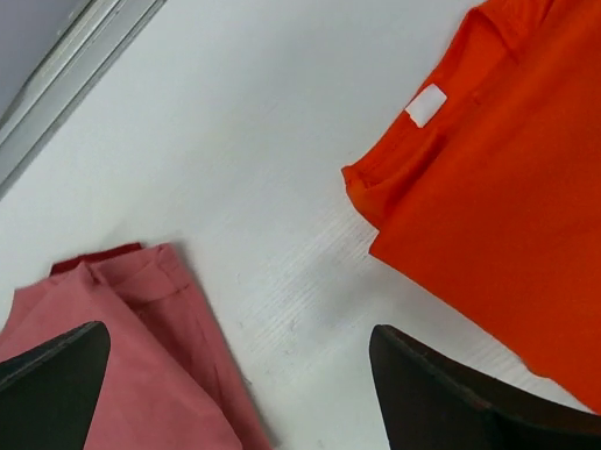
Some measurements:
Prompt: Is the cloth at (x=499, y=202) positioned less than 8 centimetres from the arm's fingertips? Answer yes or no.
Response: No.

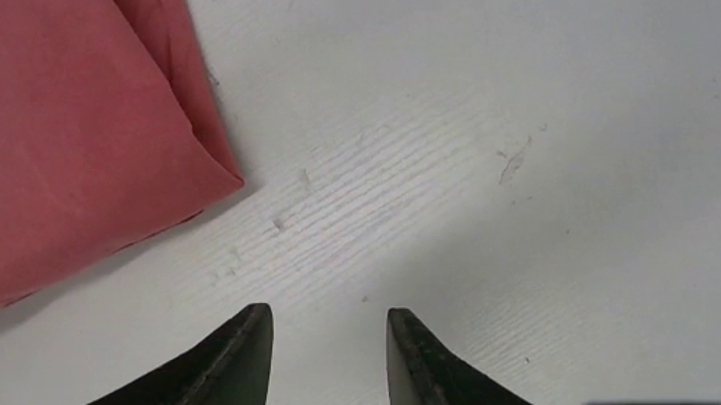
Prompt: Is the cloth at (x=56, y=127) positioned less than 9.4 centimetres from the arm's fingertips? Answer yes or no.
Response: No.

